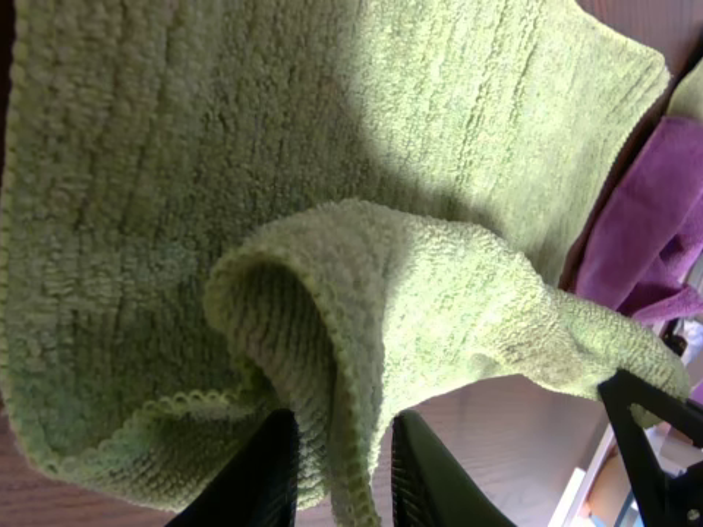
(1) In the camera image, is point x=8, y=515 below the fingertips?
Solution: Yes.
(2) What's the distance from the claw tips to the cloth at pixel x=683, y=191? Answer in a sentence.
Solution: The straight-line distance between the gripper tips and the cloth at pixel x=683, y=191 is 341 mm.
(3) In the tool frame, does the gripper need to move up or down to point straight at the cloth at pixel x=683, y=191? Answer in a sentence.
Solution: To aim directly at the cloth at pixel x=683, y=191, the end effector must shift, in its own frame, down.
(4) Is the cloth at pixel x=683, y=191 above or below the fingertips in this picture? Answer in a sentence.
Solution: The cloth at pixel x=683, y=191 appears above the fingertips in the picture.
